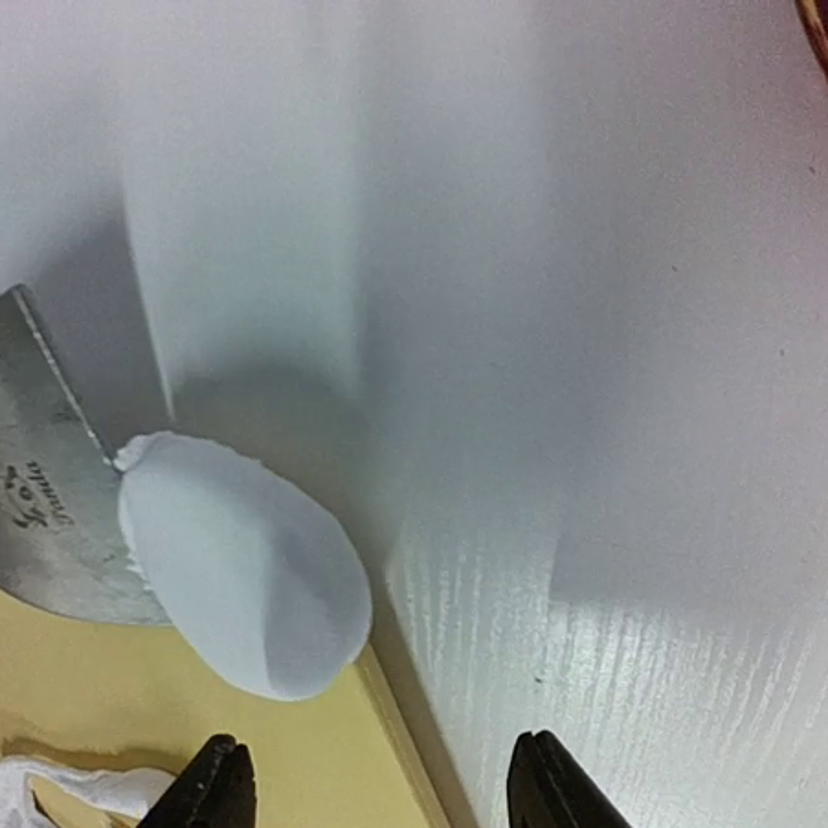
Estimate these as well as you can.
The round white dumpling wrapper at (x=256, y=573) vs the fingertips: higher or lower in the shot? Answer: higher
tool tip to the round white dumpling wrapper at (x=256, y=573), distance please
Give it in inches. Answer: 1.5 in
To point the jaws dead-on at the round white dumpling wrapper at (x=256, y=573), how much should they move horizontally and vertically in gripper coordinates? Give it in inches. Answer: left 1.0 in; up 0.9 in
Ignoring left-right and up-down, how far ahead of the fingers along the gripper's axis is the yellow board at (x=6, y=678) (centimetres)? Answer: 9.0 cm
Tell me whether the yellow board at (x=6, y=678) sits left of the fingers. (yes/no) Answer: yes
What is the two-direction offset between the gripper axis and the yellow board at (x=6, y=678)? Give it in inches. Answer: left 6.3 in; down 3.8 in
